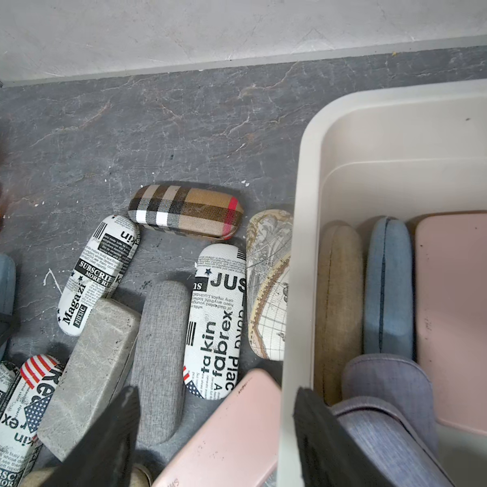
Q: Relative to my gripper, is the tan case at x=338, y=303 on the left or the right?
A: right
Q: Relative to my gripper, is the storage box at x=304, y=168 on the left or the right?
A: right
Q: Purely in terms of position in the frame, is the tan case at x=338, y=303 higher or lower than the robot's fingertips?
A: higher
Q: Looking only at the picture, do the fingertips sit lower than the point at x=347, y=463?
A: no
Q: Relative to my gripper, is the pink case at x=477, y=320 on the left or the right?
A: right
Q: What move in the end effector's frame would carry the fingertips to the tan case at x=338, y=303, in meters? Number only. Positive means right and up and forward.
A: (0.103, -0.062, 0.130)
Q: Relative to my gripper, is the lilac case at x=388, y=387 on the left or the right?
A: right
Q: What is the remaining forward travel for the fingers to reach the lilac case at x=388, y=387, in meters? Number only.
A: 0.068
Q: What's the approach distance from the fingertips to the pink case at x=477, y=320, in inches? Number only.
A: 4.1
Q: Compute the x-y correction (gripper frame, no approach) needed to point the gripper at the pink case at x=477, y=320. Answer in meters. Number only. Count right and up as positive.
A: (0.200, -0.057)
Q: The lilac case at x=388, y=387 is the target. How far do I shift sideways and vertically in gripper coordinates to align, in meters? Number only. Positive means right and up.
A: (0.118, -0.082)
